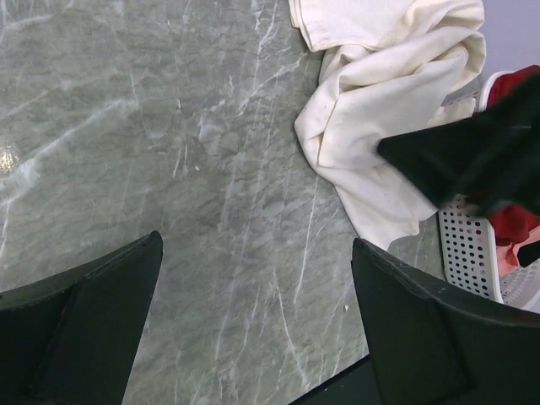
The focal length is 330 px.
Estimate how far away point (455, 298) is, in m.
0.083
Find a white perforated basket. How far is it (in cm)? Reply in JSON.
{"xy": [467, 236], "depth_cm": 46.4}
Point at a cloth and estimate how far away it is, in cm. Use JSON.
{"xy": [398, 55], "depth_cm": 32.2}
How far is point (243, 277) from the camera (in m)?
0.314
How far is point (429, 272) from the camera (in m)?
0.503
